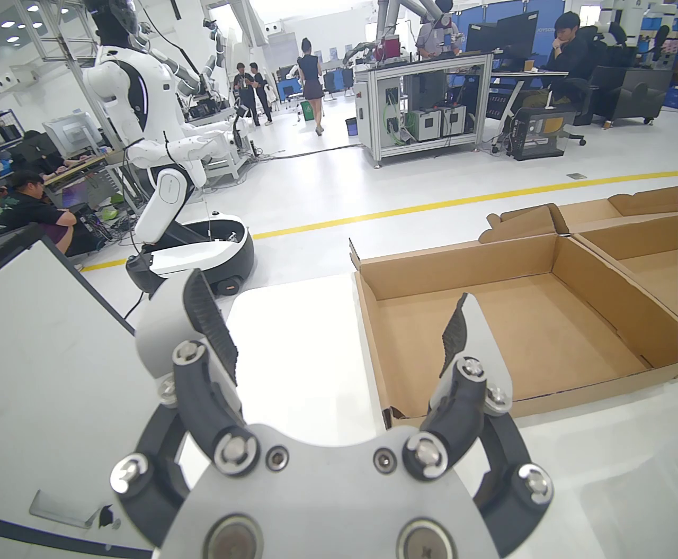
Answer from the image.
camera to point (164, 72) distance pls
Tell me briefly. It's about 110.0 centimetres away.
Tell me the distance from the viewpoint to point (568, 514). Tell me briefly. About 18.6 centimetres.
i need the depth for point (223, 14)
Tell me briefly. Depth: 436.2 centimetres.
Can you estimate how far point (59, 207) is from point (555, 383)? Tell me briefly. That's roughly 389.7 centimetres.
